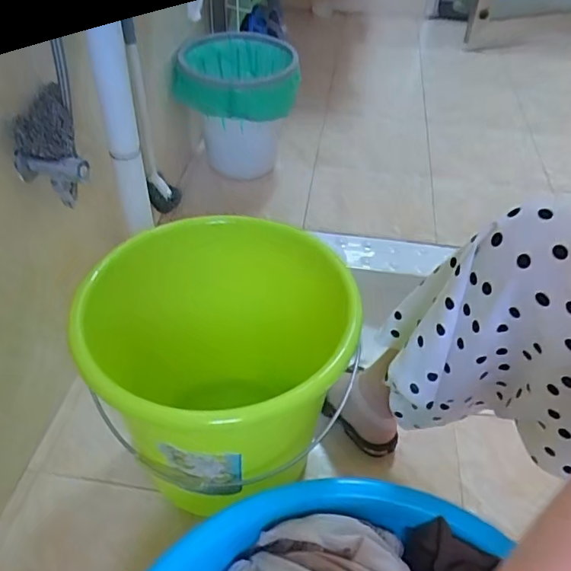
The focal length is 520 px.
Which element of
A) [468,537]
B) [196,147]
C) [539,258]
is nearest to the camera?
[539,258]

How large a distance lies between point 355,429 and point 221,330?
0.801 ft

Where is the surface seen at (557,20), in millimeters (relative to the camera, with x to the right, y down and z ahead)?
(1047, -1018, 2004)

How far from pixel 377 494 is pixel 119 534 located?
1.167 feet

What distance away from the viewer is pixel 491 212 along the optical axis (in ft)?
4.45

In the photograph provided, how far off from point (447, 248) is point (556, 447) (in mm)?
708

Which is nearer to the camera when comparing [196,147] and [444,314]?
[444,314]

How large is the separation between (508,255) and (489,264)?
0.02 m

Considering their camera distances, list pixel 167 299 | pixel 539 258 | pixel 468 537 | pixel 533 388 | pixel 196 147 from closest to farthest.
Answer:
pixel 539 258, pixel 533 388, pixel 468 537, pixel 167 299, pixel 196 147

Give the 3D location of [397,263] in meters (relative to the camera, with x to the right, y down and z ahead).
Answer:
(0.242, -0.048, 1.122)

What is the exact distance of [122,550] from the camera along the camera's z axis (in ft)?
2.21

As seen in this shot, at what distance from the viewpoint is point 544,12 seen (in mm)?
2133

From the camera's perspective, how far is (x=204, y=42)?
1.14m

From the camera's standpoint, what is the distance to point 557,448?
490 mm

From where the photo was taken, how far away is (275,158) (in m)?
1.20

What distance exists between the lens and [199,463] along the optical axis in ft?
1.85

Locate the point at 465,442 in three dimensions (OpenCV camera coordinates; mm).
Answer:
(266, 233, 771)

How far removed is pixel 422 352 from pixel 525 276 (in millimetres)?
156

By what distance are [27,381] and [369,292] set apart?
25.99 inches

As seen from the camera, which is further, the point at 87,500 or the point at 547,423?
the point at 87,500

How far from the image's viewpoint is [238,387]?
773 millimetres

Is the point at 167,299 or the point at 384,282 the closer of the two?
the point at 167,299

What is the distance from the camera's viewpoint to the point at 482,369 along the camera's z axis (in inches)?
20.72
